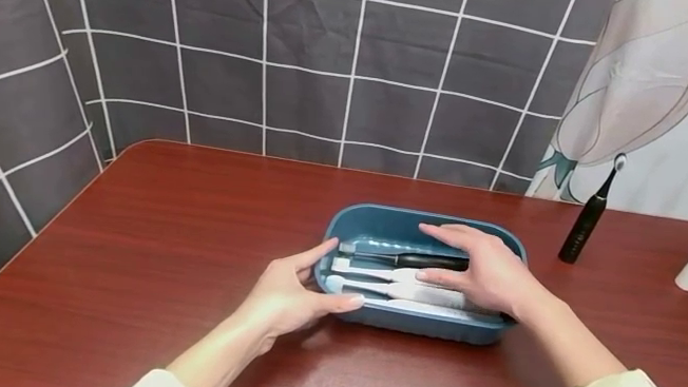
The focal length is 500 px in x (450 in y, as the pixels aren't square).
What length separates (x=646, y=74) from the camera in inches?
23.00

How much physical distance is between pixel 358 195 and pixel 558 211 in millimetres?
318

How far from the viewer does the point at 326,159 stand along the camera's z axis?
31.45 inches

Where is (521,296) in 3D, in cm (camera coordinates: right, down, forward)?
(17.5, 11.2, 49.0)

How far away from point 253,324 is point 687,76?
2.004ft

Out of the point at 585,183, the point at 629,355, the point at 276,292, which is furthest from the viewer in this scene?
the point at 585,183

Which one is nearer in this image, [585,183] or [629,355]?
[629,355]

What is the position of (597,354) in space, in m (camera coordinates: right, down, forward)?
(0.225, 0.158, 0.442)

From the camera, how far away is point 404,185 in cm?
79.6

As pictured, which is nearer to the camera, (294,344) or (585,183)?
(294,344)

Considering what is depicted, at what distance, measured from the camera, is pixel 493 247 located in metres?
0.549

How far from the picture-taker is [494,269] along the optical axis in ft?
1.706

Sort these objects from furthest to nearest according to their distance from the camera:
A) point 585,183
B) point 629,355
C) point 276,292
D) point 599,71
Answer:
point 585,183 → point 599,71 → point 629,355 → point 276,292

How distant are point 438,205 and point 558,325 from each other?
33.7cm

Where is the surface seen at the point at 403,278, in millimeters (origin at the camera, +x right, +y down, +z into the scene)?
(76, 117, 634)

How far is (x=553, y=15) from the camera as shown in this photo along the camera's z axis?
561 mm

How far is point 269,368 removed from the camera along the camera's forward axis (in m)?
0.558

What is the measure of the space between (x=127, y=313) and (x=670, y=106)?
724 millimetres

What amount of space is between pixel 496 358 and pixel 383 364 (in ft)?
0.421

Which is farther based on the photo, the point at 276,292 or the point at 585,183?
the point at 585,183

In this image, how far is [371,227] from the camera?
66.7 centimetres

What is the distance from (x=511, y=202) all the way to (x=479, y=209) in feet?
0.187

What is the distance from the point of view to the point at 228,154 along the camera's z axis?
802mm
